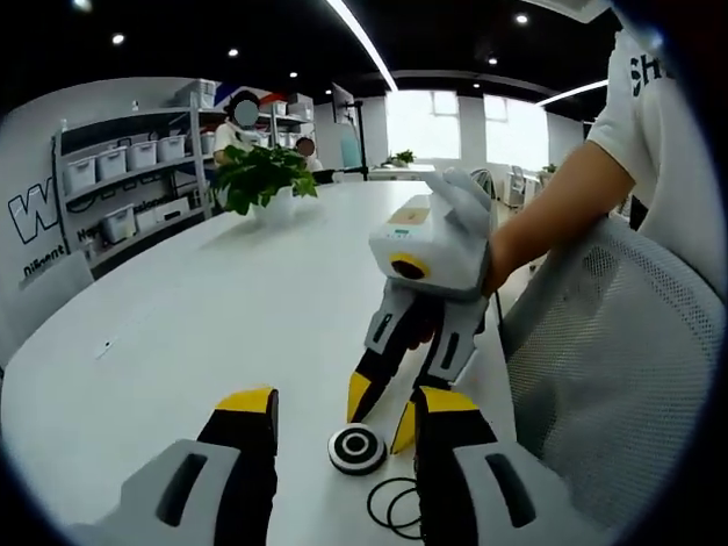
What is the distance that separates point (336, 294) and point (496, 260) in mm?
243

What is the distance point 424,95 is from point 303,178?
5.58 metres

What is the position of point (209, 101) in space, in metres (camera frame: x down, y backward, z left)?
(-1.931, -1.829, 1.691)

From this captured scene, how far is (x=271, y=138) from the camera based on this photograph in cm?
315.5

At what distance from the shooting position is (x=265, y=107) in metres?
2.93

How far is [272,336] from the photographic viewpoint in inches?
11.44

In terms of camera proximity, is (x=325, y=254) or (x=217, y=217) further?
(x=217, y=217)

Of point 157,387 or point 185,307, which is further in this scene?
point 185,307

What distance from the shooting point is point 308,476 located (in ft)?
0.45

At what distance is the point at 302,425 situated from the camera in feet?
0.59

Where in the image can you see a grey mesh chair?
(617, 345)

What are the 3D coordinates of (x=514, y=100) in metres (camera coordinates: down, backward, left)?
(-4.008, -3.828, -3.532)

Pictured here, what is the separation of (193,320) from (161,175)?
279.3cm

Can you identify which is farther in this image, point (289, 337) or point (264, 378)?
point (289, 337)

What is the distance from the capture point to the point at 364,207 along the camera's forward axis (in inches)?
37.75

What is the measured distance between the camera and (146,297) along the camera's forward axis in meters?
0.38

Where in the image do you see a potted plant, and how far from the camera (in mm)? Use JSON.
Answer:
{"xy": [262, 174], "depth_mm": 681}

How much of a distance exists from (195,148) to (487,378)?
105.83 inches

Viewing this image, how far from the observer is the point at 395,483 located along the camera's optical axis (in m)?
0.13
